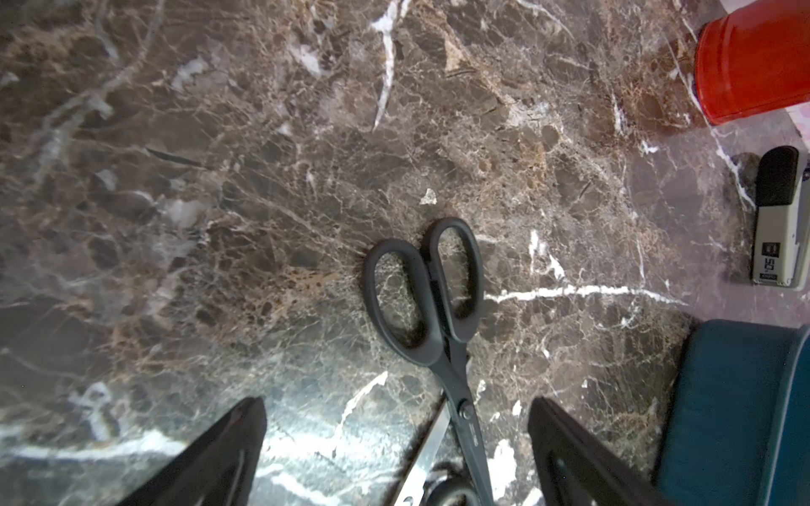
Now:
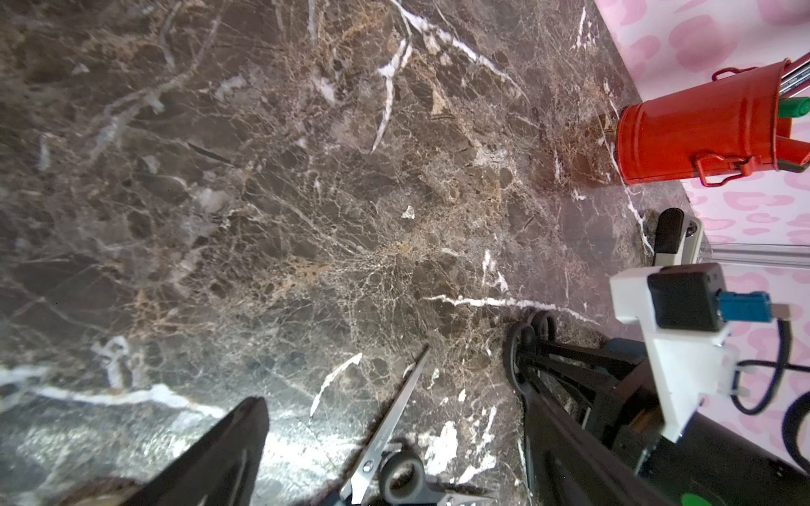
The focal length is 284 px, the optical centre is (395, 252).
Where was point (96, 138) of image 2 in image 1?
[39, 158]
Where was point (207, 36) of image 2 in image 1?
[153, 15]
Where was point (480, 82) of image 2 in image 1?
[505, 21]
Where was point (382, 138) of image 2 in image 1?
[385, 110]
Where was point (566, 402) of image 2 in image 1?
[651, 403]
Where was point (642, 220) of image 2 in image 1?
[737, 168]
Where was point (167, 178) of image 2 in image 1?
[128, 194]
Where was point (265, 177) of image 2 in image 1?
[245, 177]
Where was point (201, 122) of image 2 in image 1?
[160, 122]
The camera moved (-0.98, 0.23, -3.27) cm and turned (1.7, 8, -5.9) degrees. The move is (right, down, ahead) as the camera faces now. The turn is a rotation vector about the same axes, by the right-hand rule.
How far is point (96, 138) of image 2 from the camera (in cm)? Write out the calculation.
In image 1: (39, 158)
Lens distortion: small
Without the rotation = (39, 158) rotated by (-1.7, -8, 5.9) degrees = (-64, 102)
Disparity in x = -64 - 96 = -160 px
Pixels from centre = -64 - 395 = -459 px
Depth = (focal length * move right - pixels from centre * move ahead) / disparity = (284 * (-0.98) - (-459) * (-3.27)) / (-160) = (-278.32 - 1500.93) / (-160) = -1779.25 / (-160) = 11.1 cm
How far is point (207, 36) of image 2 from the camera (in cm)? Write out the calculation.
In image 1: (153, 15)
Lens distortion: small, but non-square pixels can throw off triangulation
Estimated depth: about 12.6 cm
